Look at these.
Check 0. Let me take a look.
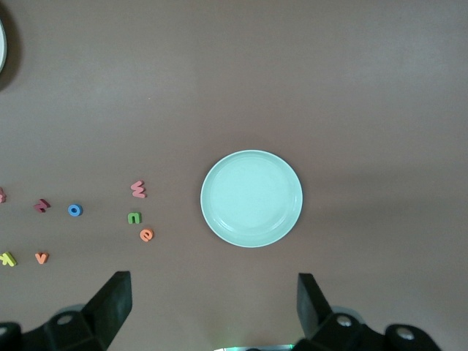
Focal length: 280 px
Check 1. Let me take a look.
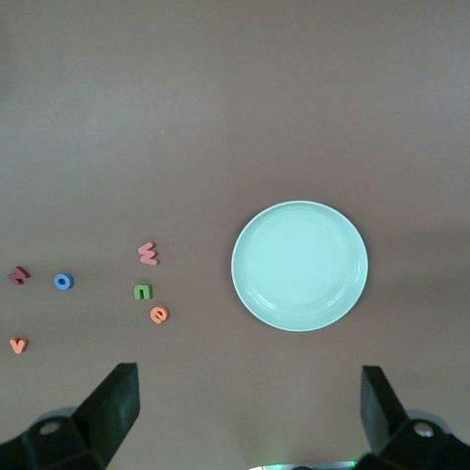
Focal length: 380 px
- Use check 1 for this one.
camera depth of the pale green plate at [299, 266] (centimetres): 57
